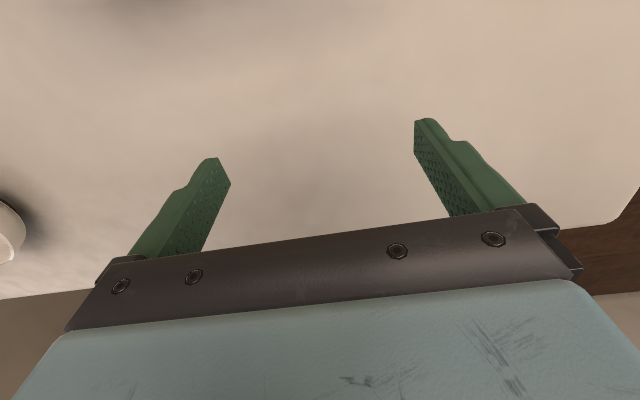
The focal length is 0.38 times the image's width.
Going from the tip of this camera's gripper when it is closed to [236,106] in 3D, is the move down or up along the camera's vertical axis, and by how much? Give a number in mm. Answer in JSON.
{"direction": "up", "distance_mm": 54}

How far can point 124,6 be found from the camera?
179mm

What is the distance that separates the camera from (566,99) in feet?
0.717

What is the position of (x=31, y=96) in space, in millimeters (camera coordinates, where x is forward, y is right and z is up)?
(217, -240, 86)

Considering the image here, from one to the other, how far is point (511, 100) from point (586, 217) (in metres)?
0.201

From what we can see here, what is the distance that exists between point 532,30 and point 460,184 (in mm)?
183

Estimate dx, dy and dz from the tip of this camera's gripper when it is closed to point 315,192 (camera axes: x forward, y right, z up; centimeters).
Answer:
(13.0, -0.2, -1.8)

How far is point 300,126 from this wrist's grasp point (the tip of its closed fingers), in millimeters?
93

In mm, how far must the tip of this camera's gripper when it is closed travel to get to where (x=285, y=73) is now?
95

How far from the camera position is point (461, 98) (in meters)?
0.218

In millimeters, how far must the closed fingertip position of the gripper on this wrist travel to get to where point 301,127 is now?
93

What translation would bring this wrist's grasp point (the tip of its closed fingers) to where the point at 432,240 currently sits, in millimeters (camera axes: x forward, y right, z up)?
(-90, 29, -36)

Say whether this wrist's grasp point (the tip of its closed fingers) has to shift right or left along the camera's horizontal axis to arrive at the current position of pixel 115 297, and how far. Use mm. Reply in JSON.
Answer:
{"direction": "left", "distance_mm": 49}

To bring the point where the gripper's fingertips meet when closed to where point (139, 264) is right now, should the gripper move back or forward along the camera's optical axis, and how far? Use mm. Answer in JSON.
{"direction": "back", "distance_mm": 77}

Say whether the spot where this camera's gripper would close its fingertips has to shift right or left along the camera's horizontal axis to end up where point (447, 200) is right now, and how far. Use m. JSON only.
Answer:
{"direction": "right", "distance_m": 0.055}

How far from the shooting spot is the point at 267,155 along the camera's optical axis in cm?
25.2

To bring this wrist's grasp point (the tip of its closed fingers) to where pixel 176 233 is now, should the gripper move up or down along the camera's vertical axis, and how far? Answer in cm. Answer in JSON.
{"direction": "down", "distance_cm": 4.0}

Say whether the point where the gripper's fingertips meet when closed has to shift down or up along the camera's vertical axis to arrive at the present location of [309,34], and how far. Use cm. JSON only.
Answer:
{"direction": "up", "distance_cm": 9.4}

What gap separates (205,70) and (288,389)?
22.6 centimetres

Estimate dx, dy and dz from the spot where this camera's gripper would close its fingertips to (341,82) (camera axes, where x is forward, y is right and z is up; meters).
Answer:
(0.060, 0.020, 0.069)
